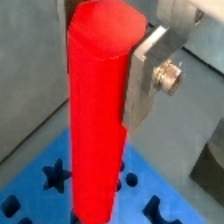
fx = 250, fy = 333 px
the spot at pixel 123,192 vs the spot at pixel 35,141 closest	the spot at pixel 123,192
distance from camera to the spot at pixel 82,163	173 mm
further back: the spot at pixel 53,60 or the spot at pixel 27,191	the spot at pixel 53,60
